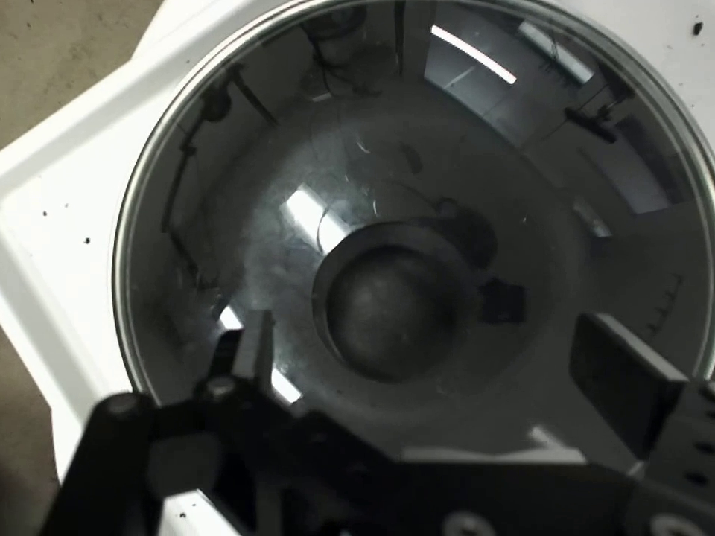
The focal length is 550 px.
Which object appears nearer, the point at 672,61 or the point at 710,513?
the point at 710,513

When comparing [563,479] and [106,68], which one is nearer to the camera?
[563,479]

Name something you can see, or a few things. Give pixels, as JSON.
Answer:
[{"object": "lid", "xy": [510, 185]}]

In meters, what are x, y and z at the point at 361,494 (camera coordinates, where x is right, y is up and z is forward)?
(0.000, -0.033, 0.081)

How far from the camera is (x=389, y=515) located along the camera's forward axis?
75 millimetres

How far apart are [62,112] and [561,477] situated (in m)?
0.326

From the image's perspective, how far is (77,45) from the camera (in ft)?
3.323

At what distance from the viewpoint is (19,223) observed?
13.74 inches

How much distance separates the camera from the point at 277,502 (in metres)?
0.095

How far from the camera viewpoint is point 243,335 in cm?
13.9

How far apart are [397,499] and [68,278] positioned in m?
0.348

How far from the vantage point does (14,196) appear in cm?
34.4

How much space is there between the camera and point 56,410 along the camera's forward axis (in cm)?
35.0

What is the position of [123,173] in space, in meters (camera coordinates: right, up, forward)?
(-0.150, 0.061, 0.340)

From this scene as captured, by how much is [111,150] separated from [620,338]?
1.018ft

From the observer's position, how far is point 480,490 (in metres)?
0.090

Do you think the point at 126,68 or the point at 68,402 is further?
the point at 68,402

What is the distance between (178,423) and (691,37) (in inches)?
13.11
